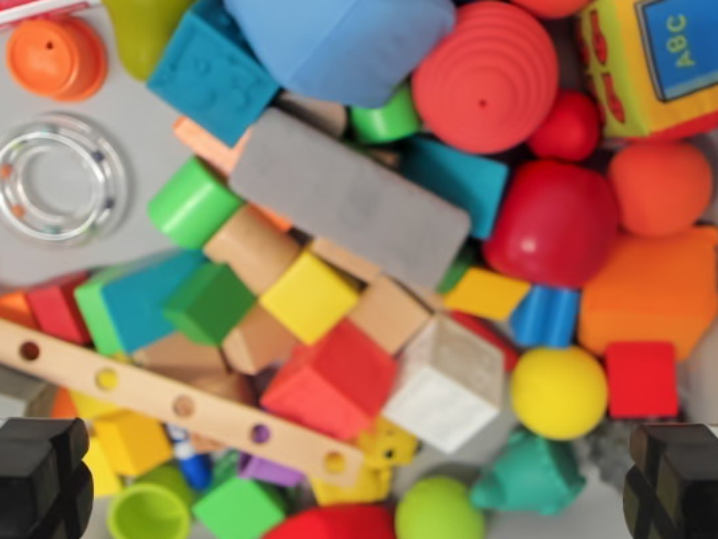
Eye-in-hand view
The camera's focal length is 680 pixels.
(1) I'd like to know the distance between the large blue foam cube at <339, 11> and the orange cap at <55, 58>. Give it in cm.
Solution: 18.2cm
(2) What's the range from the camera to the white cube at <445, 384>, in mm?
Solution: 414mm
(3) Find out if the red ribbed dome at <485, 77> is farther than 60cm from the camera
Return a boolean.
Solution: false
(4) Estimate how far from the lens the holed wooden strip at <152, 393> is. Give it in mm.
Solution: 436mm
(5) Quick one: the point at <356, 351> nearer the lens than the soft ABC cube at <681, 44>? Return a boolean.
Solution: false
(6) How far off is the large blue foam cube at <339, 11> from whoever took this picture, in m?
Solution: 0.306m
